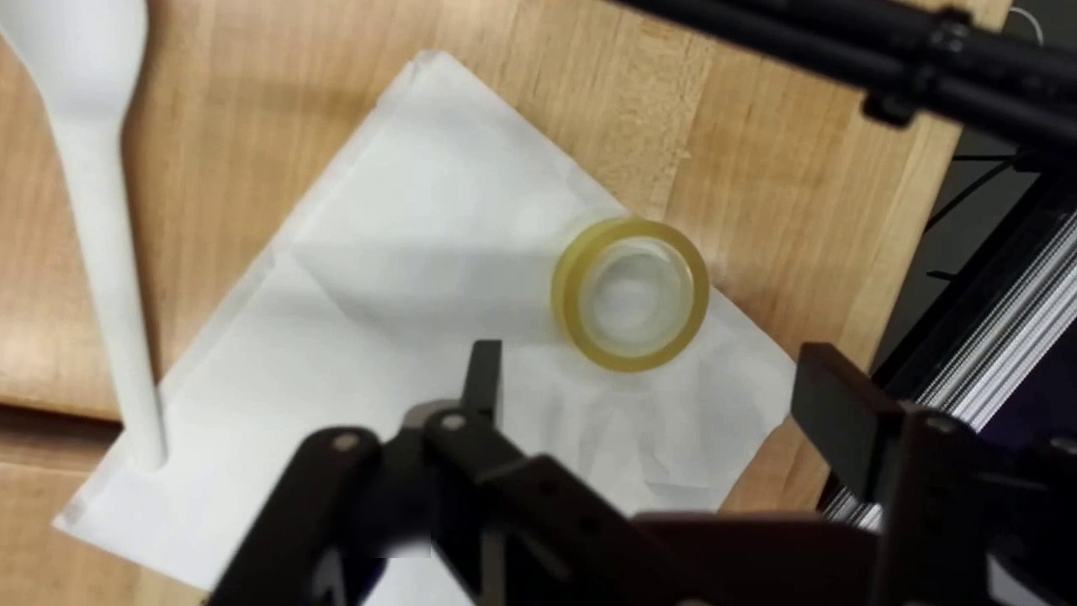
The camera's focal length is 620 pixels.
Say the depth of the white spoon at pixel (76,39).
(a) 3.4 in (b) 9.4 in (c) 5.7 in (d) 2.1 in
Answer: (c) 5.7 in
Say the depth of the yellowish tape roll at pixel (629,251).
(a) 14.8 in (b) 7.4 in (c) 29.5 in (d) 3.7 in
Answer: (b) 7.4 in
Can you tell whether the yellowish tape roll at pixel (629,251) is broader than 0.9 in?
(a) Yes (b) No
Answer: (a) Yes
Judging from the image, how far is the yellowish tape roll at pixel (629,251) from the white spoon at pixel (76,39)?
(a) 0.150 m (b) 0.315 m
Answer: (a) 0.150 m
